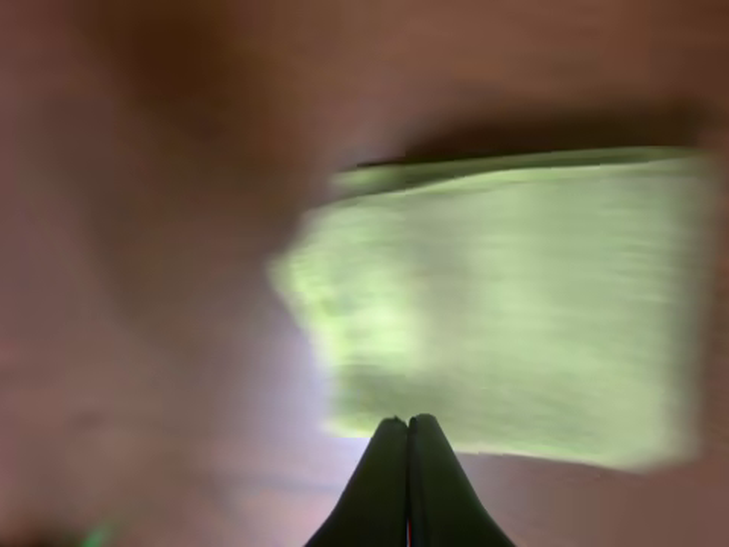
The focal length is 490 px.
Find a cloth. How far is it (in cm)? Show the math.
Position in the image: (494, 280)
Edge pixels: (282, 273), (700, 314)
Apparent span = √((700 − 282)² + (314 − 273)²) = 420 px
Physical span ≈ 19.7 cm
Distance = focal length × physical span ÷ apparent span = 490 × 19.7 ÷ 420 = 23.0 cm
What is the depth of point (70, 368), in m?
0.32
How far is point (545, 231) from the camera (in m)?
0.22
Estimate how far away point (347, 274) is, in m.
0.25
